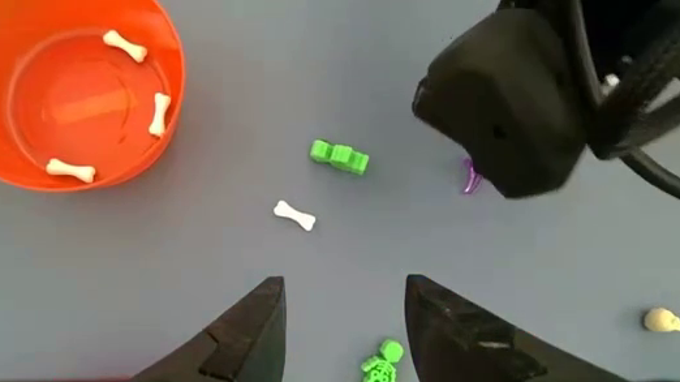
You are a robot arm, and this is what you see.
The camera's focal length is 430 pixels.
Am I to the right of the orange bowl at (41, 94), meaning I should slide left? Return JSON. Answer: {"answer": true}
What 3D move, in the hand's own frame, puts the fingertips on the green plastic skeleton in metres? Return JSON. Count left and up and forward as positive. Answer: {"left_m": -0.033, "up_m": -0.105, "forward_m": 0.106}
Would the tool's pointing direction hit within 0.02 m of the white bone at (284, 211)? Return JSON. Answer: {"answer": false}
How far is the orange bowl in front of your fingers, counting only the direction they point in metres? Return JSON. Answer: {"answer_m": 0.156}
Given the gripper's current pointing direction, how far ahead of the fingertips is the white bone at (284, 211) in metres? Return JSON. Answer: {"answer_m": 0.146}
